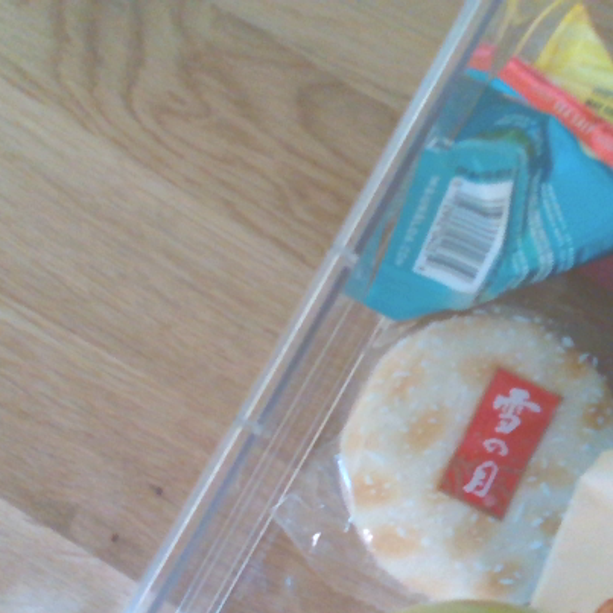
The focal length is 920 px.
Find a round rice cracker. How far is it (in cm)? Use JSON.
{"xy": [472, 452], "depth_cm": 22.7}
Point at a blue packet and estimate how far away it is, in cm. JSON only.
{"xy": [495, 213], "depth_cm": 19.2}
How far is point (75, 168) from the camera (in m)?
0.257
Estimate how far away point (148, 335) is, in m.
0.254
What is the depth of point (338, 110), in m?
0.257
